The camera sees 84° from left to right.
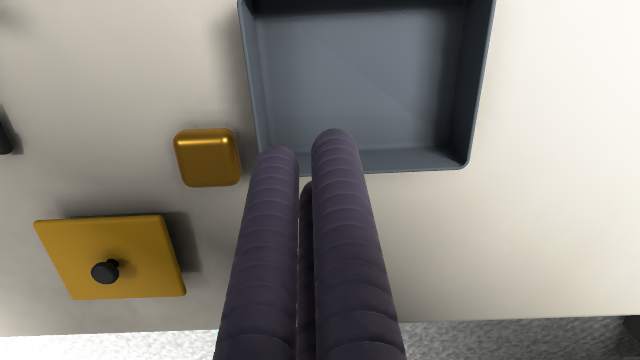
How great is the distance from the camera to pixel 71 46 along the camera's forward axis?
0.274 meters

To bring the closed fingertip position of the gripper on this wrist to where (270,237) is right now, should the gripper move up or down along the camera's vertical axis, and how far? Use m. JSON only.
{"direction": "down", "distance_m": 0.022}

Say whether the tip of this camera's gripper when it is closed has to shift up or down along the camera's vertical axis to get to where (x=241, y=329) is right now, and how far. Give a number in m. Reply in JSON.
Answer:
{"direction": "down", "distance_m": 0.037}

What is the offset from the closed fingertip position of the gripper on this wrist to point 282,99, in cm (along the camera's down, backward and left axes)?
(-5.8, -15.1, 2.7)

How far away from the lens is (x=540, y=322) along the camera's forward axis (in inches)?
59.45

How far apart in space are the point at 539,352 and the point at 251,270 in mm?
1972

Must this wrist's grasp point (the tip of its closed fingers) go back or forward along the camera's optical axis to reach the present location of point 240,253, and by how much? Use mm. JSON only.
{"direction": "back", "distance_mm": 51}

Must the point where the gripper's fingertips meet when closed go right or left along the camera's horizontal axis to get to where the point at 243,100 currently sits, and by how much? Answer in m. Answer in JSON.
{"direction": "left", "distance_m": 0.059}

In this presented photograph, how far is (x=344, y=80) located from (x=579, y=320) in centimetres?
175.7

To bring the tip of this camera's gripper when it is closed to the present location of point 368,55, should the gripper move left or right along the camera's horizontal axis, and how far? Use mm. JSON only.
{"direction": "right", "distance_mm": 41}

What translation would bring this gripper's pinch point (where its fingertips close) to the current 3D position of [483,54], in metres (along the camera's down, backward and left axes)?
(-0.075, -0.094, -0.111)

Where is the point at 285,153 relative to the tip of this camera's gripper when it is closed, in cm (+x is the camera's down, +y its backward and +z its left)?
(-0.2, 1.5, 0.8)

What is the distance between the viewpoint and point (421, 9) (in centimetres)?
26.0

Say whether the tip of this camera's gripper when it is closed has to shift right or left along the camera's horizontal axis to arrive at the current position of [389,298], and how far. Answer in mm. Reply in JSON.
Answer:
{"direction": "right", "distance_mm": 18}

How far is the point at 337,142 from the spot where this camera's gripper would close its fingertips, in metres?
0.026

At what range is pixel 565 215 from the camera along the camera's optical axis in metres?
0.351

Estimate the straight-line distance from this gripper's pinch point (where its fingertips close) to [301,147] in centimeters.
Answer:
17.3

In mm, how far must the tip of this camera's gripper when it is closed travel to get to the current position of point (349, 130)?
170

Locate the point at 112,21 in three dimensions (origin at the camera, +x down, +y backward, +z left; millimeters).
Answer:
(-118, -266, 154)

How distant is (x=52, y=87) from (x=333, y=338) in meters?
0.331
